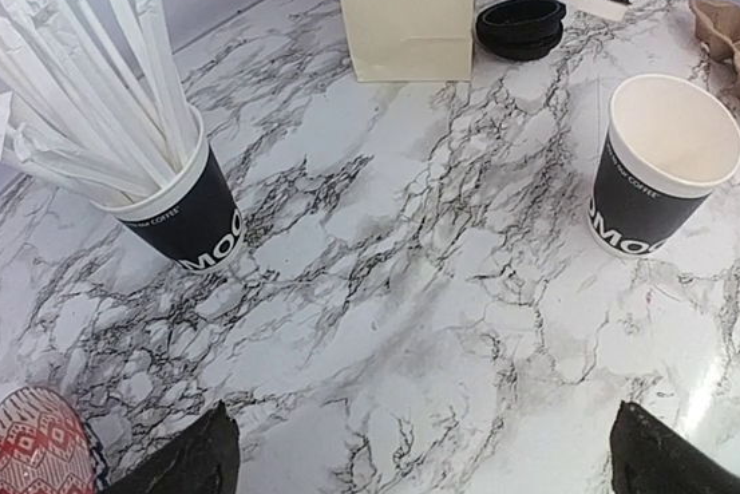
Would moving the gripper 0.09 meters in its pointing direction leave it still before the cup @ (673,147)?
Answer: Yes
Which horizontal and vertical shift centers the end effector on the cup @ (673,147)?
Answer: 0.169 meters to the right and 0.009 meters up to line up with the cup @ (673,147).
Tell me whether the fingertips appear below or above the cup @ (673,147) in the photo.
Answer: In the photo, the fingertips are below the cup @ (673,147).
